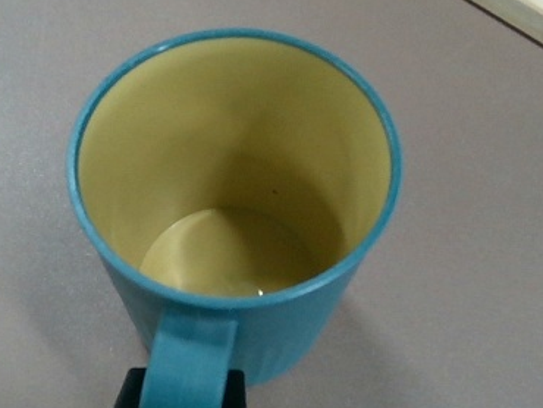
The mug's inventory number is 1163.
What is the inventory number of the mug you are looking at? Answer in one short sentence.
The mug's inventory number is 1163.
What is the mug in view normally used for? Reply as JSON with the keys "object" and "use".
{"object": "mug", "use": "holding drinks"}
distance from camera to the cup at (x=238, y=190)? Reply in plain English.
The camera sees the cup at (x=238, y=190) at a depth of 22.2 cm.
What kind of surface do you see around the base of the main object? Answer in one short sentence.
It is a plain, greyish surface.
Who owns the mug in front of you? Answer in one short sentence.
I can't tell from the photo who owns the mug.
